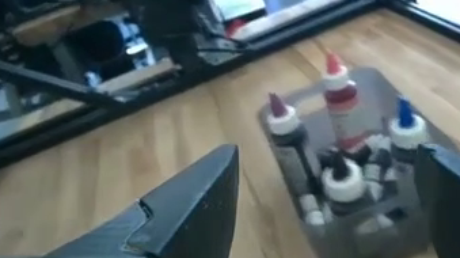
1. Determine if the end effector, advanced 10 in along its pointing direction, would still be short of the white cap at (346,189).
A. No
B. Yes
A
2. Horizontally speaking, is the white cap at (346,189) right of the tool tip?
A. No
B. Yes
B
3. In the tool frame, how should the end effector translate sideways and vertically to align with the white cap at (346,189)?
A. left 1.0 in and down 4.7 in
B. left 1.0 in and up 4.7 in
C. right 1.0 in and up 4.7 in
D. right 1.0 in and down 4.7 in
D
